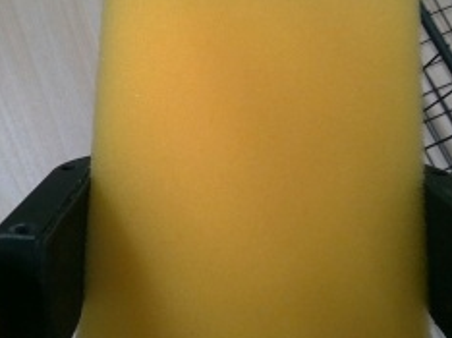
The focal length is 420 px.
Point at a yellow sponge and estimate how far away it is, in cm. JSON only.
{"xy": [254, 284], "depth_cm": 8.0}
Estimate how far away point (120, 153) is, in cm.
8.3
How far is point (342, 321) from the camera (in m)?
0.08
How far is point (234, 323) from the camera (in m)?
0.08
